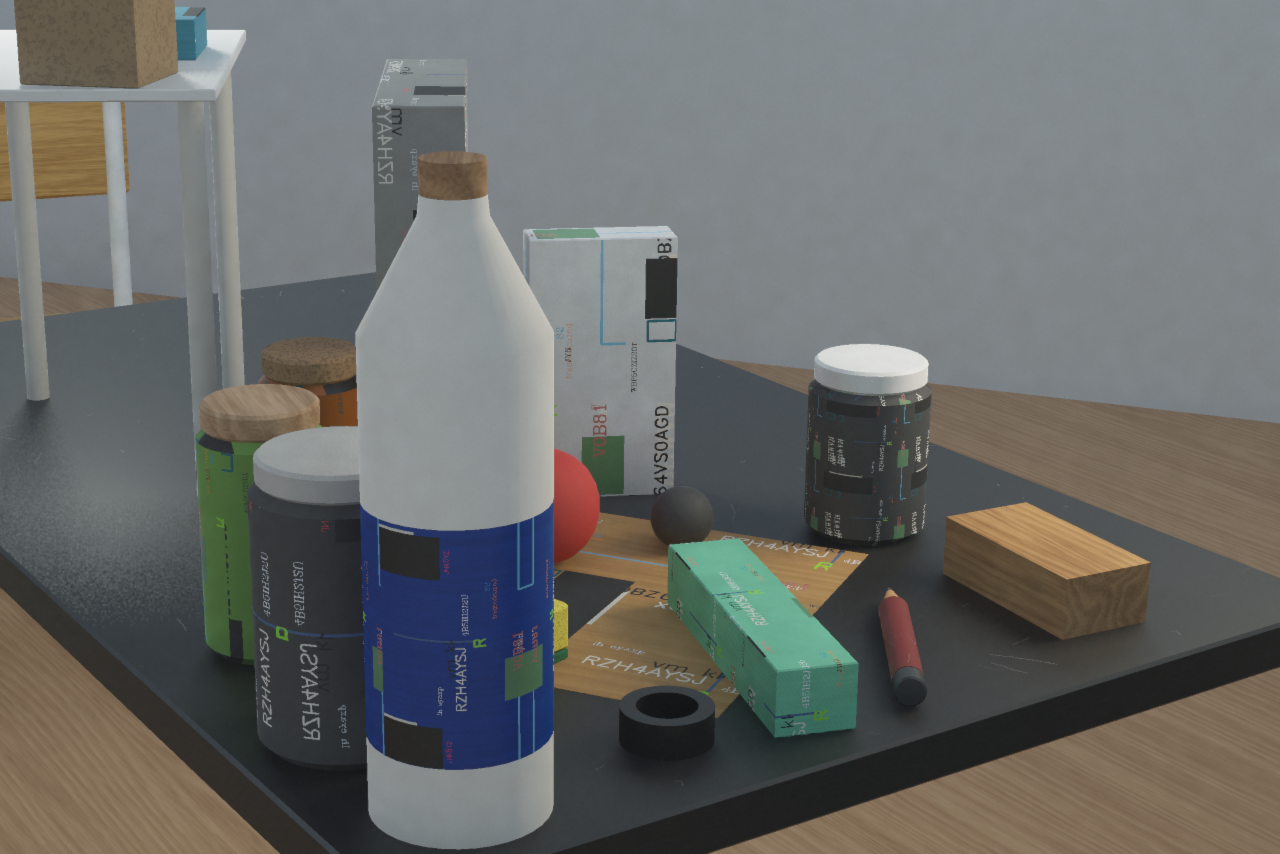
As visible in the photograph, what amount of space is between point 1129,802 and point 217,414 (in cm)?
196.1

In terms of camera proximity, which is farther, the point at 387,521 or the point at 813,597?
the point at 813,597

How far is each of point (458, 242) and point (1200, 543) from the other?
3.04 metres

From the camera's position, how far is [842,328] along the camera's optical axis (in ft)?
15.58

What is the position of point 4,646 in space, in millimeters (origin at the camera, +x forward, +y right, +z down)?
(3271, -964, 333)

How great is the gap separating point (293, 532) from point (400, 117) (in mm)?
320

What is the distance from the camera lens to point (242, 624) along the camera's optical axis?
1167 millimetres

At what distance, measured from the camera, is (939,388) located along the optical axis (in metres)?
4.67

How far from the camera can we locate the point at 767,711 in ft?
3.63

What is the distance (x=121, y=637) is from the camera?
47.84 inches

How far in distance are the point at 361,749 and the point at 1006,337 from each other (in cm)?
370.1

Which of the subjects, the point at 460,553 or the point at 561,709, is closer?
the point at 460,553

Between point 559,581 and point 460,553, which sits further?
point 559,581

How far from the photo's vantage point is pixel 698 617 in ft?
3.98

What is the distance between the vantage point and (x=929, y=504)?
1.45 meters

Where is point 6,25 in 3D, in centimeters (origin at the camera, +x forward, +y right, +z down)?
(532.5, -156.5, -99.2)

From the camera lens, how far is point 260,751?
1.08 metres
